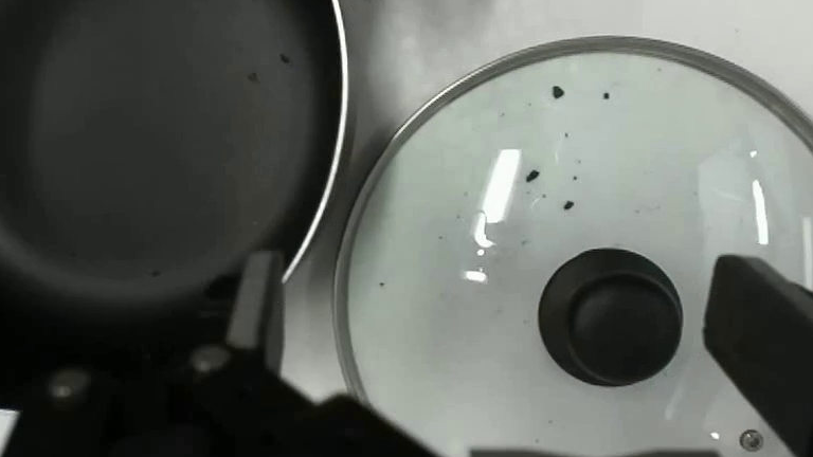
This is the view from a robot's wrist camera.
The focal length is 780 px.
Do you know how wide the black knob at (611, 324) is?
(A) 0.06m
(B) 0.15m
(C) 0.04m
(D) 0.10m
(A)

